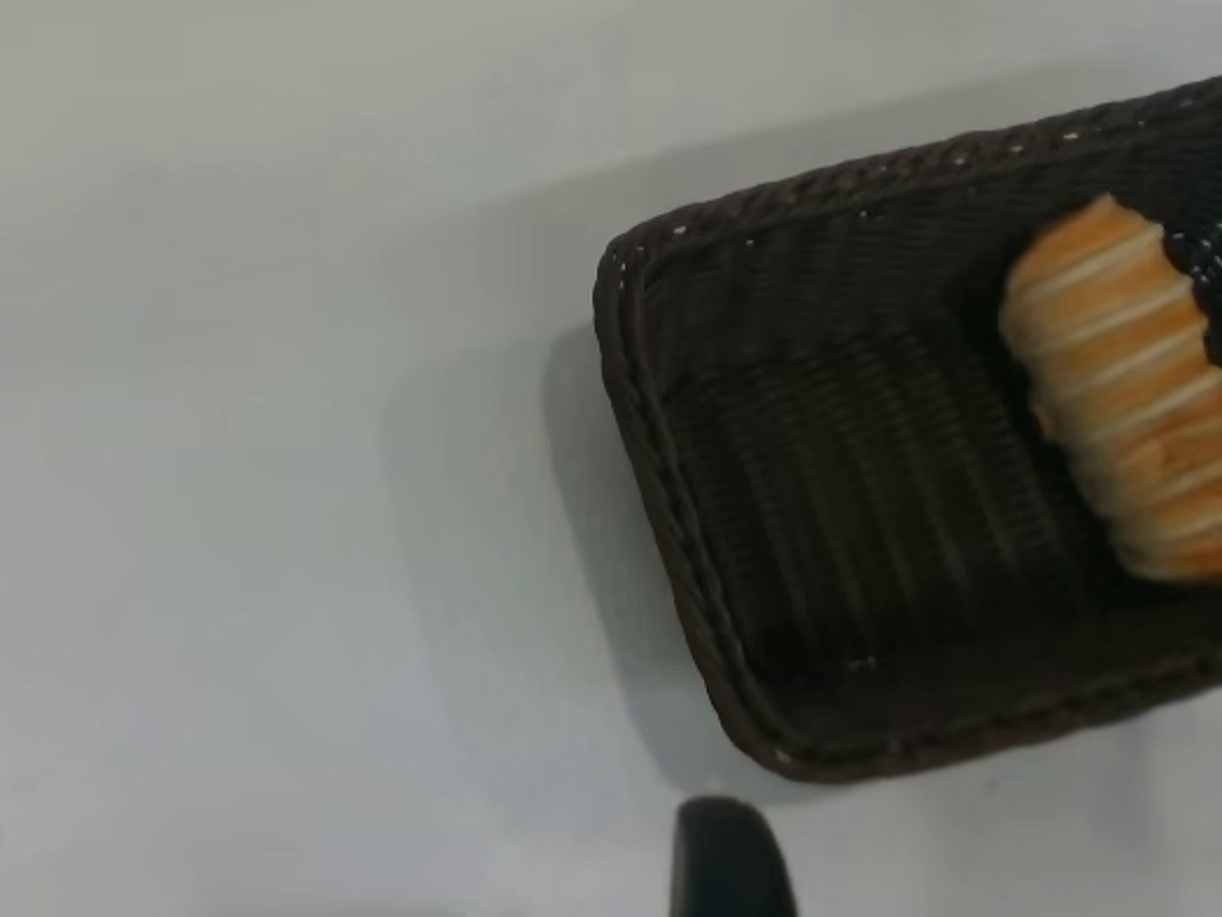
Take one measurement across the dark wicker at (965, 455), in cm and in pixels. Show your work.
True span ~ 19.8 cm
Endpoints: (895, 155), (1032, 741)
Apparent span = sqrt((1032 - 895)**2 + (741 - 155)**2) = 602 px
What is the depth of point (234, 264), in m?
0.583
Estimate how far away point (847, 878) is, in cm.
53.1
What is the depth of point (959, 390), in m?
0.562
